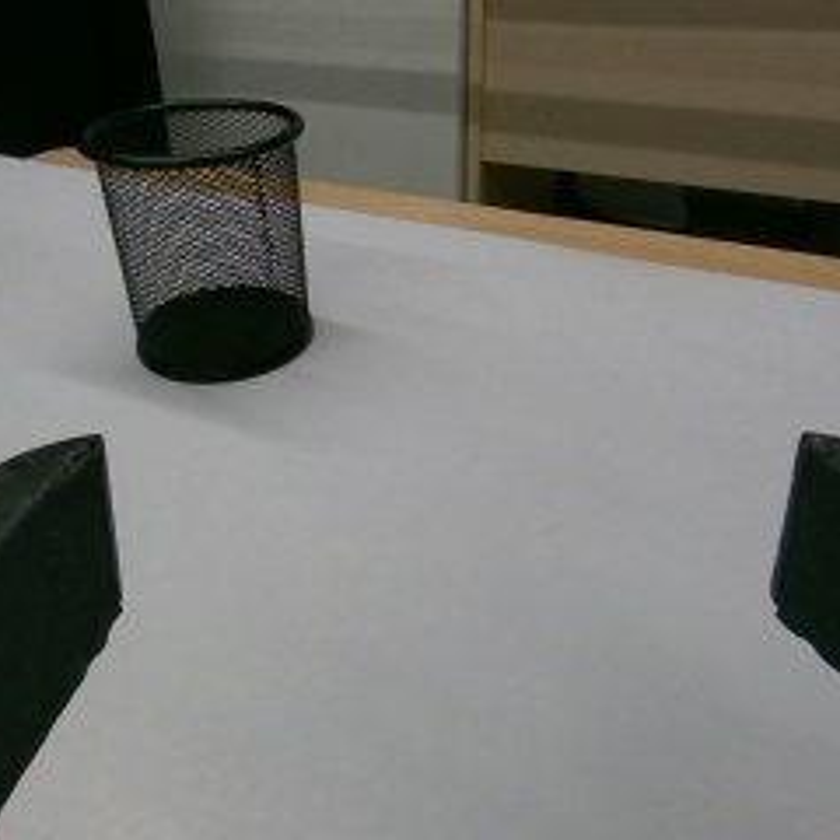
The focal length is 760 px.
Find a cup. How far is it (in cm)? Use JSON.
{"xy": [197, 169], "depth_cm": 27.6}
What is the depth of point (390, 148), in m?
1.56
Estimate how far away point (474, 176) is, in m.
1.53
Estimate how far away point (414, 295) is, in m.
0.39
